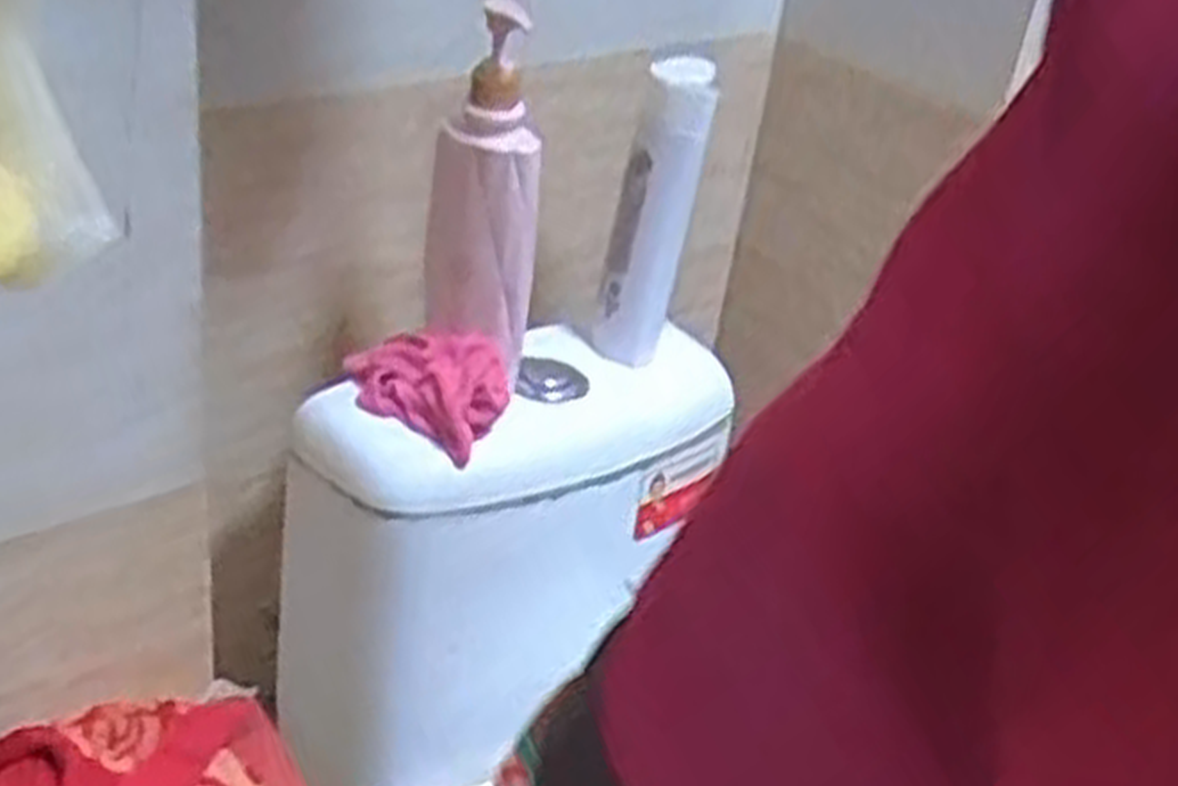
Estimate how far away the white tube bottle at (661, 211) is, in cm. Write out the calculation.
Opposite edges: (691, 55), (618, 361)
Actual size ≈ 23.5 cm
Apparent size = √((691 − 618)² + (361 − 55)²) = 315 px
Focal length ≈ 1390 px
Distance = focal length × actual size / apparent size = 1390 × 23.5 / 315 = 103.7 cm
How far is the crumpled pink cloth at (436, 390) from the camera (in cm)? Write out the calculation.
Opposite edges: (350, 356), (484, 436)
Actual size ≈ 10.9 cm
Apparent size = √((484 − 350)² + (436 − 356)²) = 156 px
Distance = focal length × actual size / apparent size = 1390 × 10.9 / 156 = 97.1 cm
